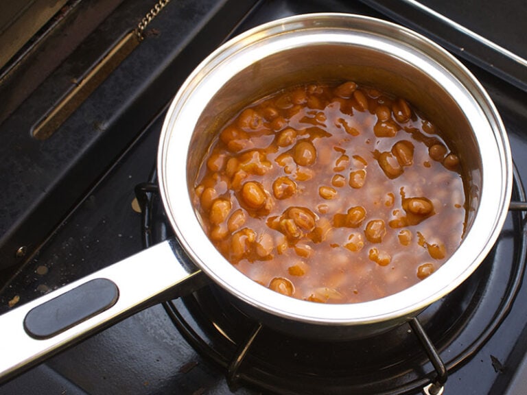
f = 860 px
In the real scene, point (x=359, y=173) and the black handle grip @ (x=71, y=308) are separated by 16.9 cm, point to point.
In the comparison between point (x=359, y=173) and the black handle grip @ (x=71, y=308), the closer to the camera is the black handle grip @ (x=71, y=308).
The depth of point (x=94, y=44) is 49.8 cm.
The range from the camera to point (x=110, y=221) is 49.8 cm.
